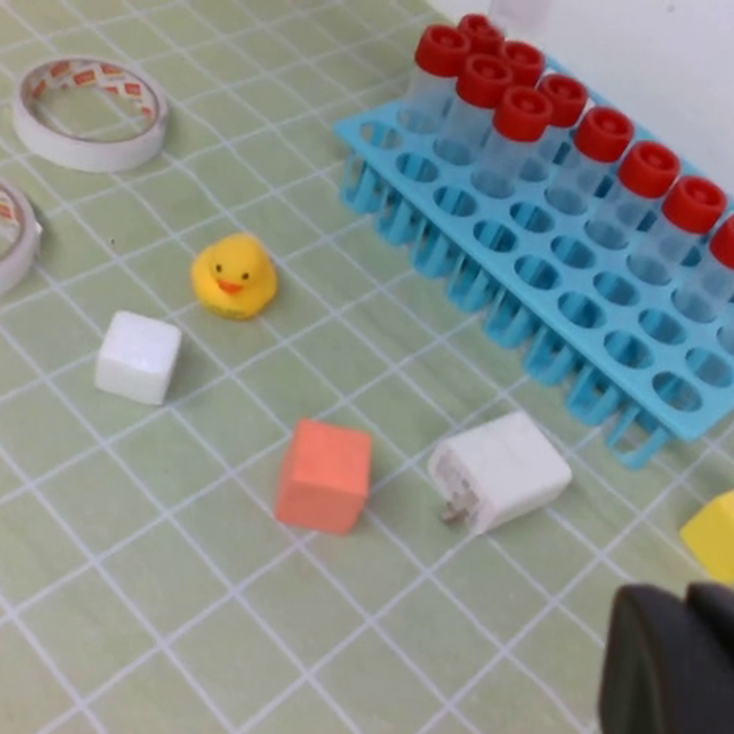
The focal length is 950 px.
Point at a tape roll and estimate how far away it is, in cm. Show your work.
Position in the image: (77, 153)
Edge pixels: (13, 115), (167, 115)
Size in the image = 167 - 13 = 154 px
Actual size ≈ 9.5 cm
Distance from the camera = focal length · actual size / size in the image = 950 · 9.5 / 154 = 58.6 cm
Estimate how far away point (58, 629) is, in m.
0.408
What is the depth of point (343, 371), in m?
0.536
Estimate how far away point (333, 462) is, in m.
0.446
